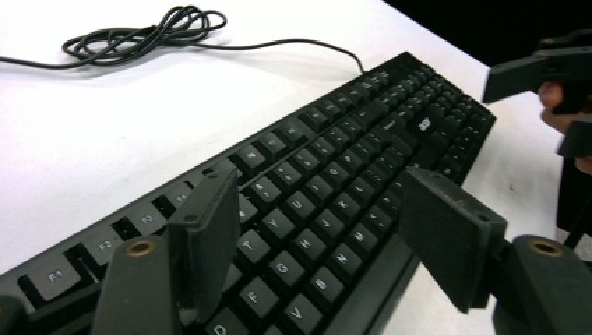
- range to pixel x=45, y=38: 22 cm.
- pixel x=307, y=84 range from camera: 29 cm.
- distance camera to pixel x=493, y=272: 7 cm.
- measured depth of pixel x=401, y=275: 17 cm.
- pixel x=391, y=133 camera range: 24 cm.
- less depth (pixel x=390, y=23 vs pixel x=527, y=76): Pixel x=527, y=76.
- pixel x=391, y=133–pixel x=45, y=38 distance: 27 cm.
